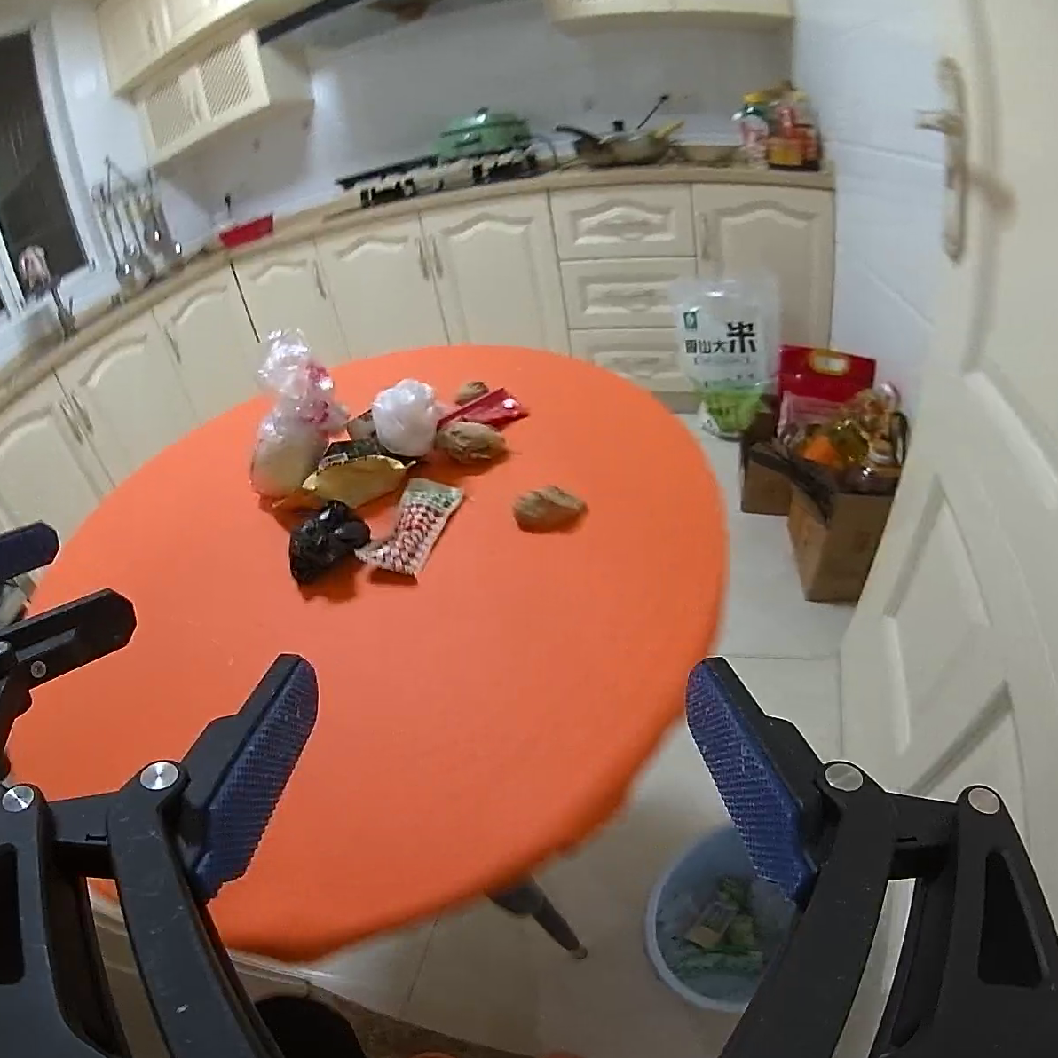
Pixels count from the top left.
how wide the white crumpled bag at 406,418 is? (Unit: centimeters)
Approx. 4.7 cm.

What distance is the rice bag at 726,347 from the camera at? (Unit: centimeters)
Approx. 142.4 cm.

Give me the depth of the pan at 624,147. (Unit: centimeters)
Approx. 136.9 cm.

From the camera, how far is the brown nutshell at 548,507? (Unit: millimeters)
Approx. 318 mm.

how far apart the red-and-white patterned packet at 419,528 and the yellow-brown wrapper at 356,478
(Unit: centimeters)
Approx. 6.2 cm.

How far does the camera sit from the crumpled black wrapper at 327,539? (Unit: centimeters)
Approx. 31.9 cm.

